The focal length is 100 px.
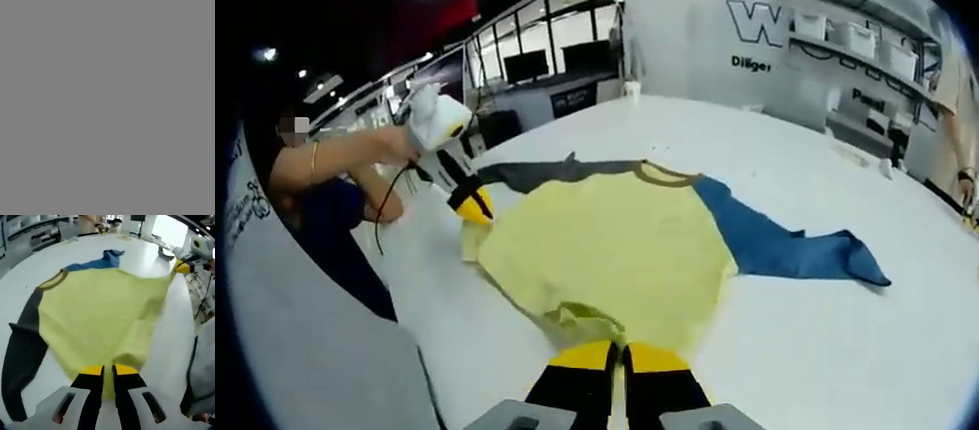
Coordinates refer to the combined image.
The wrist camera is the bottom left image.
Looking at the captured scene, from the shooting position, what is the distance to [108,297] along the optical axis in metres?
0.242

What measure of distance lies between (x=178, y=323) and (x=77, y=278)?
346mm

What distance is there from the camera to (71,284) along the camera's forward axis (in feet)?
0.846

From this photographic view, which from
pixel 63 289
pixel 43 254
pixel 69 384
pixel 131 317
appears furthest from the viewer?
pixel 43 254

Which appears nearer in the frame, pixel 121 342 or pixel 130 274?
pixel 121 342

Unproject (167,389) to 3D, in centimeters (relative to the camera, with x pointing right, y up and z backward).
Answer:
(12.9, -14.3, -13.7)

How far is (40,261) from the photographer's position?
0.379 metres

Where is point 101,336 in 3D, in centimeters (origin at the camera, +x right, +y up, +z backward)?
(-1.3, -2.7, -18.7)

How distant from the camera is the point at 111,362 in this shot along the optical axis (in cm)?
15.5

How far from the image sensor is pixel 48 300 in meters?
0.218

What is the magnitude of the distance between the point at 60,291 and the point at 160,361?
31.1cm

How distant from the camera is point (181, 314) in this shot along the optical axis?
0.251m

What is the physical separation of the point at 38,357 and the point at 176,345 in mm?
323

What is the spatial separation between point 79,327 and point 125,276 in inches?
9.56

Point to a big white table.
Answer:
[2,291]

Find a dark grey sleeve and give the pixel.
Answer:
[22, 359]

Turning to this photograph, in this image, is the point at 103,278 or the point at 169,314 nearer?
the point at 169,314

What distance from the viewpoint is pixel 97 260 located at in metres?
0.363

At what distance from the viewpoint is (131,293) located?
261 millimetres

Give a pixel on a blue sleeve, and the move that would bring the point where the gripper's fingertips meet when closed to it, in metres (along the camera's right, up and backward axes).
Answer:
(96, 262), offset (-0.045, 0.310, -0.226)
